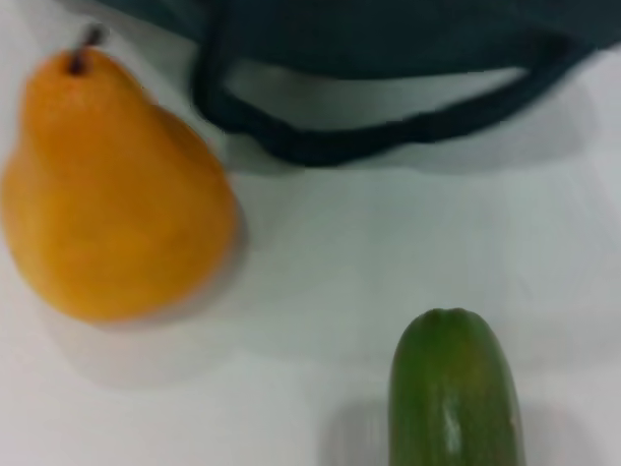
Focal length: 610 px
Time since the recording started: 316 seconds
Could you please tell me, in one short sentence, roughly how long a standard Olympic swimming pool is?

A standard Olympic swimming pool is 50 metres long.

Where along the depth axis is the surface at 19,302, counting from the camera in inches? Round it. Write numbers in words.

Nine inches.

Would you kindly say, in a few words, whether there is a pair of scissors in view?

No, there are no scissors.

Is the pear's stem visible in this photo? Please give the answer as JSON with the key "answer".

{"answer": "yes"}

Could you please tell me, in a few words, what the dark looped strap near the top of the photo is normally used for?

Carrying or holding a bag

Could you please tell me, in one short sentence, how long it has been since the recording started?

It has been 316 seconds since the recording started.

